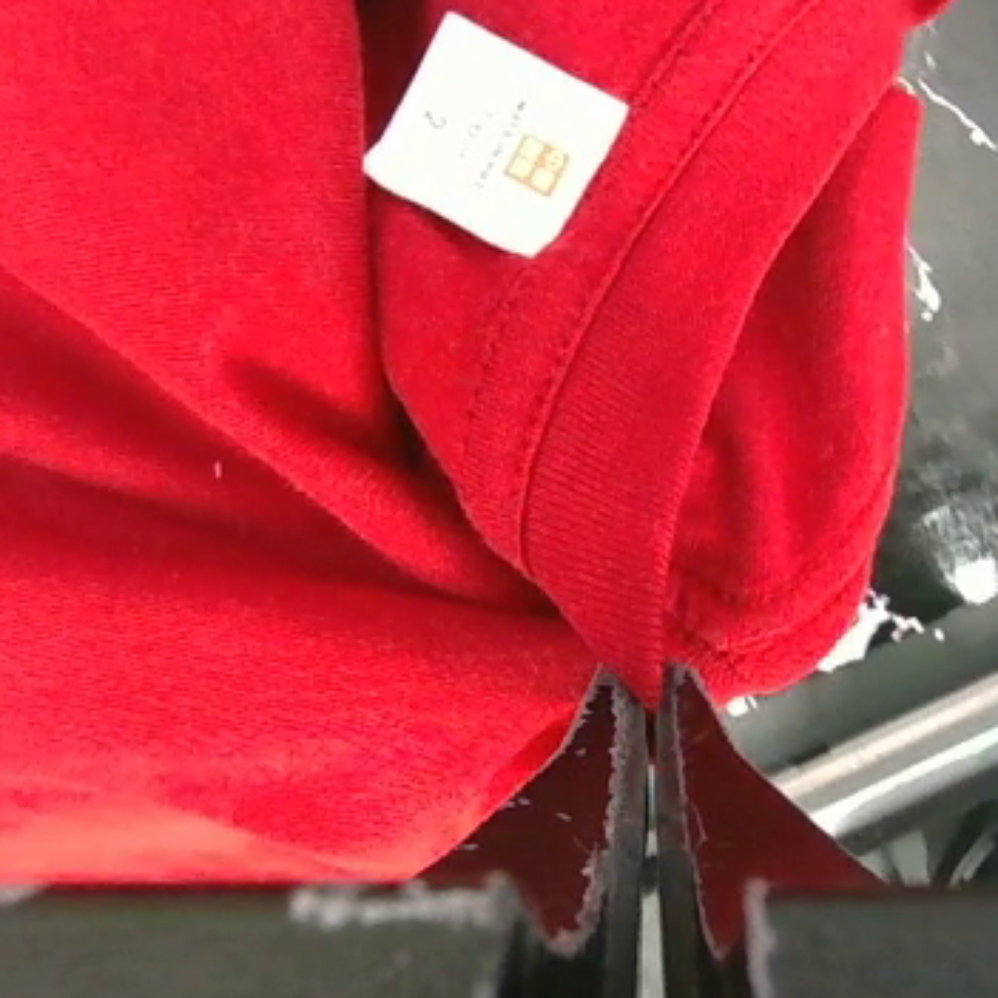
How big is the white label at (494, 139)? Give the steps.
True span: about 2.6 cm
Endpoints: (451, 220), (538, 57)
Span in the image = sqrt((538 - 451)^2 + (220 - 57)^2) = 185 px
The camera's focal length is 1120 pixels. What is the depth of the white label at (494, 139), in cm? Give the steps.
Distance = focal length * true span / span in the image = 1120 * 2.6 / 185 = 15.7 cm
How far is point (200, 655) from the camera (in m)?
0.179
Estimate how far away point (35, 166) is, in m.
0.152
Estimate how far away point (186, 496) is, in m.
0.185
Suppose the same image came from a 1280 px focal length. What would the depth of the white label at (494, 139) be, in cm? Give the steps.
Distance = focal length * true span / span in the image = 1280 * 2.6 / 185 = 18.0 cm
